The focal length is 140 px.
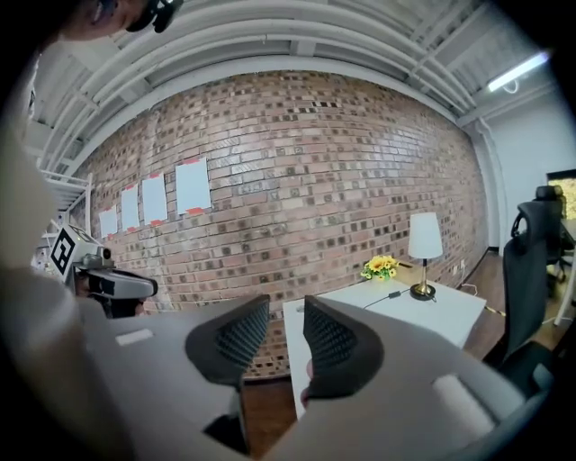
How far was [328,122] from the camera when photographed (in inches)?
28.36

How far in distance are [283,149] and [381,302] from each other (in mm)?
928

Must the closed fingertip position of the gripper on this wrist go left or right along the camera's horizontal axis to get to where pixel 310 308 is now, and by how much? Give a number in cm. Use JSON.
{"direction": "right", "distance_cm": 2.4}

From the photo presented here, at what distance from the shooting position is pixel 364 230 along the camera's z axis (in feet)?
2.47

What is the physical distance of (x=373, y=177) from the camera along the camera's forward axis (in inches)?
29.69

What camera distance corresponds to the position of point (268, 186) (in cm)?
69.3

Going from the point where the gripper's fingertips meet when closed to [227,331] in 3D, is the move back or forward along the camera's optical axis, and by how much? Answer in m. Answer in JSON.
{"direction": "back", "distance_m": 0.050}

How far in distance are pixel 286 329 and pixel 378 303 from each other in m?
0.43

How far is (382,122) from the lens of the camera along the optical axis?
0.76 metres

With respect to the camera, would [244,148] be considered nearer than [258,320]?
No

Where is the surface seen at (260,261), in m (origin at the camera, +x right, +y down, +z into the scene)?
(-0.146, 0.171, 0.697)

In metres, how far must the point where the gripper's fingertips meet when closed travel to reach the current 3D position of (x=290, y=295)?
0.69

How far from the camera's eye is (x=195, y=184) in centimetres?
65.1

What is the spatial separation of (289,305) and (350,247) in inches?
18.74

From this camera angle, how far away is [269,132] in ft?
2.25

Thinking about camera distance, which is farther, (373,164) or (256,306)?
(373,164)

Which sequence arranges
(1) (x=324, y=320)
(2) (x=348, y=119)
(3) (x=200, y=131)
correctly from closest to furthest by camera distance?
(1) (x=324, y=320) < (3) (x=200, y=131) < (2) (x=348, y=119)

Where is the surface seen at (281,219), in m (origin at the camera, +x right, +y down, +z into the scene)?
(-0.037, -0.051, 0.703)

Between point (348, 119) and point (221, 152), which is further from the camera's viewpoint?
point (348, 119)

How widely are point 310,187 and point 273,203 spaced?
224 millimetres

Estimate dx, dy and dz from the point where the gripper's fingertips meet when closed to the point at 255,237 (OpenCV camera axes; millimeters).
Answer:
(-165, -11, 585)

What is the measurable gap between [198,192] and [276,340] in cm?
100.2

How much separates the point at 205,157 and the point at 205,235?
44.7 cm

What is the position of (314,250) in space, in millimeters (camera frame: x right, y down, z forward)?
(143, 118, 724)

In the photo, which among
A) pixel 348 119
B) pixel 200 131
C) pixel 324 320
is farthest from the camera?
pixel 348 119

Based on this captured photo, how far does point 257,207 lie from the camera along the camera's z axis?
690 millimetres

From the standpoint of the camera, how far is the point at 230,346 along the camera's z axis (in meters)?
0.06
